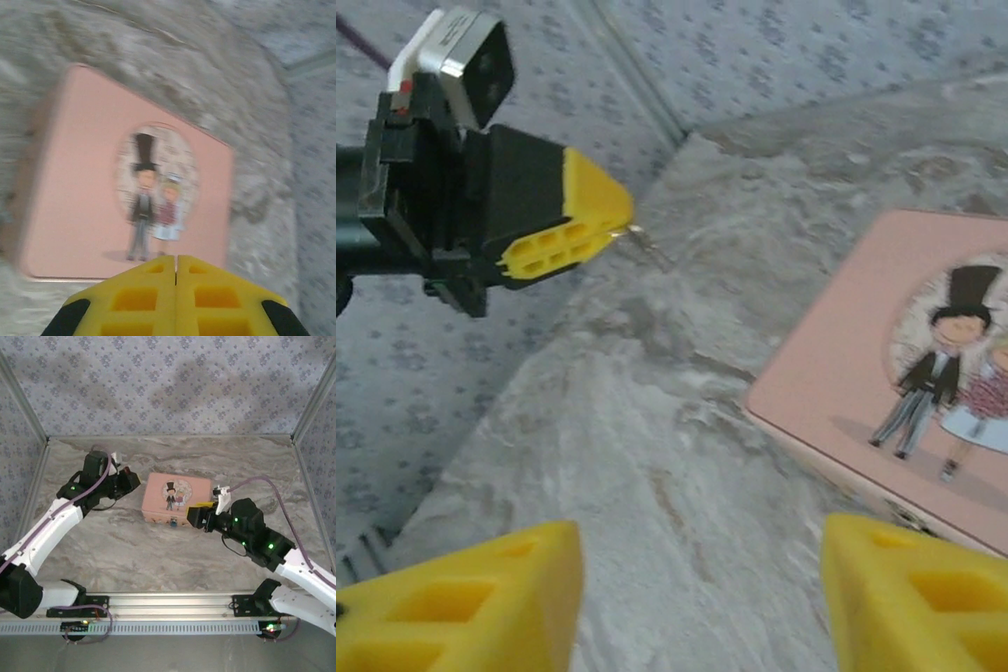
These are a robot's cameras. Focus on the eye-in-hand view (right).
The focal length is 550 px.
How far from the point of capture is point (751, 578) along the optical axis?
362 mm

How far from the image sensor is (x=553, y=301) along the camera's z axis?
0.828m

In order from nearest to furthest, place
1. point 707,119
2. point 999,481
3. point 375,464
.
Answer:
point 999,481, point 375,464, point 707,119

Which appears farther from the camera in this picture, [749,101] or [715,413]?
[749,101]

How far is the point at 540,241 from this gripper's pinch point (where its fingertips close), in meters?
0.179

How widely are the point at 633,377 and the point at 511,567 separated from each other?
19.47 inches

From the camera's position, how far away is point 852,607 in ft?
0.255

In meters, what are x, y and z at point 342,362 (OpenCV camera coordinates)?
(-0.389, 0.032, 0.659)

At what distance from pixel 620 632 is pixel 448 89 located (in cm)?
36.5

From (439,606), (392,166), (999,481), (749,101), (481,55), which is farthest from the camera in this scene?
(749,101)

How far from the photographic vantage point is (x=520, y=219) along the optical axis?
0.229m

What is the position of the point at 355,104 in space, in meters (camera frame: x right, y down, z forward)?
(-0.360, -0.263, 0.632)

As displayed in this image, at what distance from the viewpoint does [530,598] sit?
2.74 inches

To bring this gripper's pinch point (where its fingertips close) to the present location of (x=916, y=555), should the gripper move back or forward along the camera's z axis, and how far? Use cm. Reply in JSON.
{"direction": "back", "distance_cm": 2.0}

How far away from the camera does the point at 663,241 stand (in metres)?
0.699

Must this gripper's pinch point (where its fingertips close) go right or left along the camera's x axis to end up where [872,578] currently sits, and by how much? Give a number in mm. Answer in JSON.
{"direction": "right", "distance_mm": 21}

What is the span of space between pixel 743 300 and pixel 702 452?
6.45 inches

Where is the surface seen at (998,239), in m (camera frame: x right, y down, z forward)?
(0.187, -0.056, 0.302)

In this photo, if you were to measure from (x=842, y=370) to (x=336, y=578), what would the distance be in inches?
26.54

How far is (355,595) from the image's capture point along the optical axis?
6.9 centimetres

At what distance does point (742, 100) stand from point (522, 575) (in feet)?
2.678

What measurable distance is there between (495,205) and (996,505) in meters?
0.246

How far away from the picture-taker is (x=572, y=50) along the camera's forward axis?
0.789 m

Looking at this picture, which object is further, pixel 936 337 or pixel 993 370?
pixel 936 337

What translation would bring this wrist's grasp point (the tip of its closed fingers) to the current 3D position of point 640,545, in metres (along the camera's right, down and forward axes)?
(-0.030, 0.130, 0.340)

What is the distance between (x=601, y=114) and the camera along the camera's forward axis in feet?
2.737
